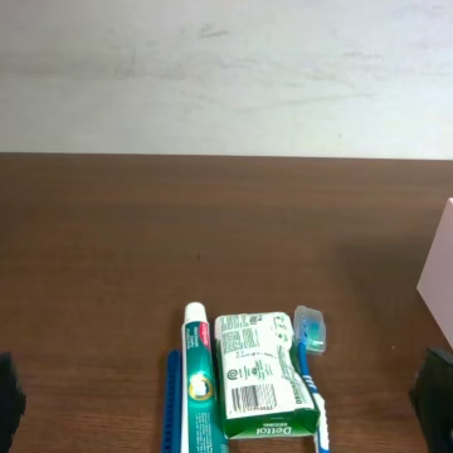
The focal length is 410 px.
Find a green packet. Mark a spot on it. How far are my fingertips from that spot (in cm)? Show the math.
Where the fingertips would meet: at (216, 372), depth: about 9.5 cm
Green packet: at (268, 409), depth: about 23.4 cm
Ahead = object depth - fingertip depth = 23.4 - 9.5 = 13.9 cm
Right of the fingertips: about 2.8 cm
Down from the fingertips: about 7.1 cm
Total distance = sqrt(ahead^2 + right^2 + down^2) = sqrt(13.9^2 + 2.8^2 + 7.1^2) = 15.9 cm
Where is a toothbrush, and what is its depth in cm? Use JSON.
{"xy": [308, 318], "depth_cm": 32.0}
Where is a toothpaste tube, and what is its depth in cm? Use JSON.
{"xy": [201, 434], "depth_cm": 23.7}
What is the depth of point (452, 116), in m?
0.579
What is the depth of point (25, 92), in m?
0.583
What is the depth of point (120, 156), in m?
0.619
